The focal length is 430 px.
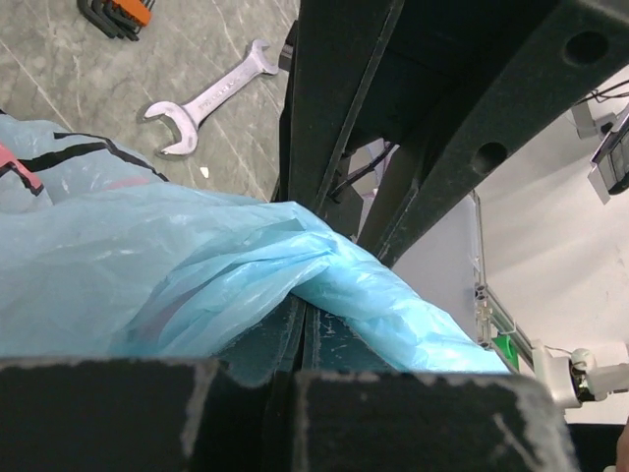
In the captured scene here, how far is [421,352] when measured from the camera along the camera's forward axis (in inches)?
3.87

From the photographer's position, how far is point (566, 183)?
1149 mm

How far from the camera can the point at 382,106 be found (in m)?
0.12

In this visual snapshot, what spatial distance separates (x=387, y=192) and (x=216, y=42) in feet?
1.17

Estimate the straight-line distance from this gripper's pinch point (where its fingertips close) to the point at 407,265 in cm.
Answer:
48.3

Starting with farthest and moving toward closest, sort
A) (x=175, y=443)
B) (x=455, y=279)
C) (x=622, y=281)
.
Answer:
(x=622, y=281)
(x=455, y=279)
(x=175, y=443)

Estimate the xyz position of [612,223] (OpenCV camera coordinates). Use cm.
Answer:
(92.3, -3.8, 126.9)

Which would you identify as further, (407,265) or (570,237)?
(570,237)

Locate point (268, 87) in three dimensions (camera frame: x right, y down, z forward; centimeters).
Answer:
(-5.0, -16.5, 47.2)

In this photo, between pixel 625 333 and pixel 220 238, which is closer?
pixel 220 238

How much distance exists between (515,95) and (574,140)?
110.3cm

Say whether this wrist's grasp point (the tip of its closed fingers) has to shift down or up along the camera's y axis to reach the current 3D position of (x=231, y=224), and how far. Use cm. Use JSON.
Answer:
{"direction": "up", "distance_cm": 2.1}

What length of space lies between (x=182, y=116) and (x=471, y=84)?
0.30 metres

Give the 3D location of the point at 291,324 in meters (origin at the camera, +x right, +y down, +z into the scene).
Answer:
(-0.005, 0.021, 0.100)

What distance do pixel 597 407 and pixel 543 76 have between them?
110.6cm

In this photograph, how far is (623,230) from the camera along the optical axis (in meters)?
1.28

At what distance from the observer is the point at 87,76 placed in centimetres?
30.5

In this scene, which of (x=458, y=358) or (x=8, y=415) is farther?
(x=458, y=358)

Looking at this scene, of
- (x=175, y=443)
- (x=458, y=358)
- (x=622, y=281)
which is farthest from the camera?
(x=622, y=281)

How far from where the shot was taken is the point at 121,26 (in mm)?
333

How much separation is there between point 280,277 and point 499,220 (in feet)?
4.49

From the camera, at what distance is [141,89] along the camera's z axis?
338 mm

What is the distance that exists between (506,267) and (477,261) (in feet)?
2.47

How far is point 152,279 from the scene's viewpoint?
0.10 metres

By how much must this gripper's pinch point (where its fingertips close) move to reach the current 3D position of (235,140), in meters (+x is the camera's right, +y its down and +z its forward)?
(-0.074, -0.109, 0.257)

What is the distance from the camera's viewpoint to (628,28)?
7.7cm

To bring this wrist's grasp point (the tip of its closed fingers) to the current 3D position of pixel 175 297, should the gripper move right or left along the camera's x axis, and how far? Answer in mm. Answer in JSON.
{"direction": "left", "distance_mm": 31}
